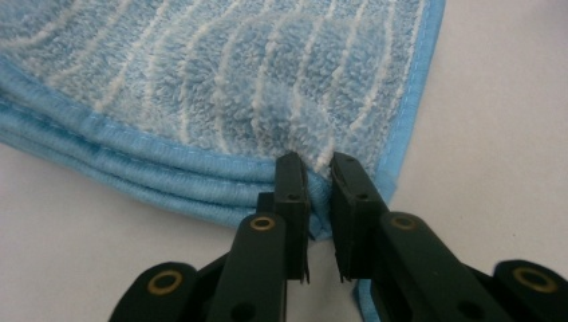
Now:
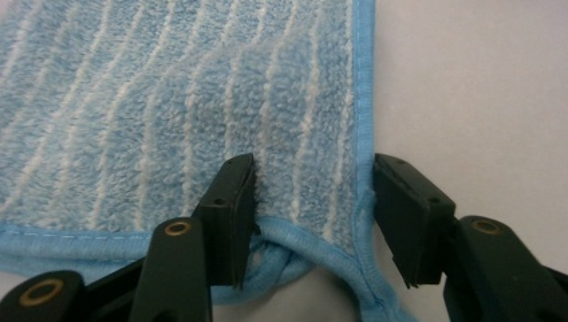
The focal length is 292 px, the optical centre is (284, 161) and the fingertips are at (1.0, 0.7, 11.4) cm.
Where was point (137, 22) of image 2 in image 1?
out of view
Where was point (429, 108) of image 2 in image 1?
[466, 113]
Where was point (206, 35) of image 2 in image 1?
[282, 2]
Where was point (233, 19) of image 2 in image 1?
out of view
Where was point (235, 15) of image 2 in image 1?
out of view
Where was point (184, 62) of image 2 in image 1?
[262, 17]
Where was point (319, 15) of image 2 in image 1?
[391, 14]
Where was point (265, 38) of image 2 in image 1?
[337, 18]
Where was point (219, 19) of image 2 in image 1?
out of view
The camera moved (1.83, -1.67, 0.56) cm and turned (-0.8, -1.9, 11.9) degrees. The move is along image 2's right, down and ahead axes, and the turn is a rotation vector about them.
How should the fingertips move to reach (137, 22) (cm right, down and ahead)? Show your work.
In image 1: out of view, so can't triangulate
Estimated depth ≈ 12.7 cm
Right of the camera = (x - centre x) * depth / focal length = (137 - 284) * 12.7 / 292 = -6.4 cm
Down from the camera = (y - centre y) * depth / focal length = (22 - 161) * 12.7 / 292 = -6.0 cm
Offset = (right, down, depth) - fingertips = (-6.4, -6.0, 12.7) - (1.0, 0.7, 11.4) = (-7.4, -6.7, 1.3) cm
If I closed now, would that point be between the fingertips? no
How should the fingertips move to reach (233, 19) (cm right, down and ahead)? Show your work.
In image 1: out of view, so can't triangulate
Estimated depth ≈ 12.2 cm
Right of the camera = (x - centre x) * depth / focal length = (233 - 284) * 12.2 / 292 = -2.1 cm
Down from the camera = (y - centre y) * depth / focal length = (19 - 161) * 12.2 / 292 = -5.9 cm
Offset = (right, down, depth) - fingertips = (-2.1, -5.9, 12.2) - (1.0, 0.7, 11.4) = (-3.1, -6.6, 0.8) cm
If I closed now, would that point be between the fingertips? no
